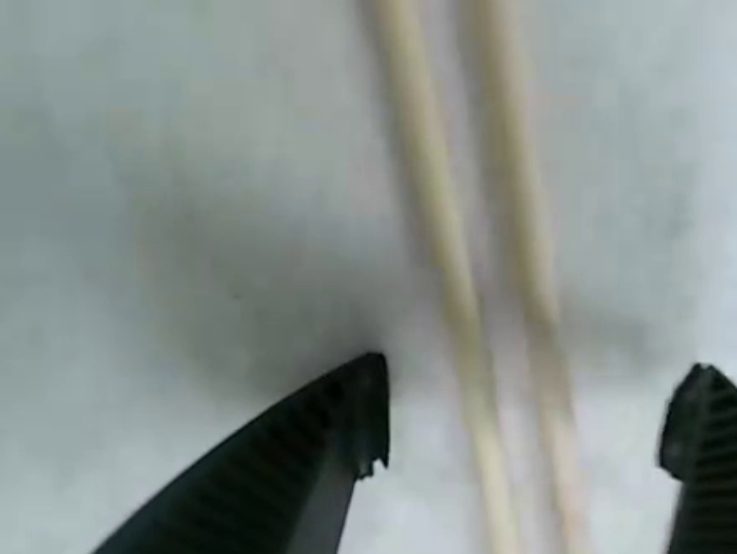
Which is farther away in this picture, the spot at 562,543 or the white desk at 68,117?
The spot at 562,543
How far into the scene is the spot at 37,521, counting from the camera?
About 12.5 cm
Let me know the depth of the spot at 148,256.
About 11.8 cm
Depth estimate for the spot at 98,250, please.
About 11.7 cm
What's the length of the vector from the white desk at 68,117 to the spot at 37,521?
About 6.3 cm
The spot at 344,231 is less than 20 cm from camera, true?
Yes
